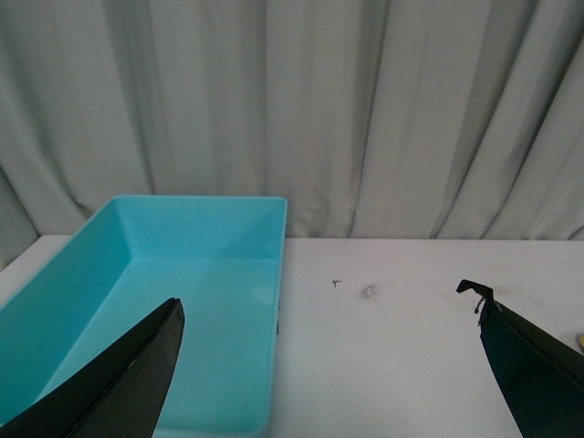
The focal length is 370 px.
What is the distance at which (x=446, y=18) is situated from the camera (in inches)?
15.39

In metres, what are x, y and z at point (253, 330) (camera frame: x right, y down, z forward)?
(-0.044, 0.123, 0.421)

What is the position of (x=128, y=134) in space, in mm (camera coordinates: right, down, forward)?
(-211, -116, 468)

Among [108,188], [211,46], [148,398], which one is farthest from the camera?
[108,188]

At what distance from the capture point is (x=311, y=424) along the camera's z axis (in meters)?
0.332

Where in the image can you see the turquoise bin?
(185, 299)

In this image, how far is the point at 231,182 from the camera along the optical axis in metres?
0.509

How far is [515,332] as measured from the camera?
0.084m

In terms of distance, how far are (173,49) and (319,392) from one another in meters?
0.405

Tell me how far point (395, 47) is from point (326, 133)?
0.125 metres

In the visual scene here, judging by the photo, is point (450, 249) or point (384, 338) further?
point (450, 249)

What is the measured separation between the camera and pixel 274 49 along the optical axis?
1.333ft

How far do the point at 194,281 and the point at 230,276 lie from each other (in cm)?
4.8

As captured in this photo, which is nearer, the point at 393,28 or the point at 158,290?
the point at 393,28

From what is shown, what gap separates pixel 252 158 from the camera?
19.26 inches

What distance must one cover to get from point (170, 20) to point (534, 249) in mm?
622

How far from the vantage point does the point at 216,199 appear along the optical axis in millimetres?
476

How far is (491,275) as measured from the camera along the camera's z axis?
53.4 cm
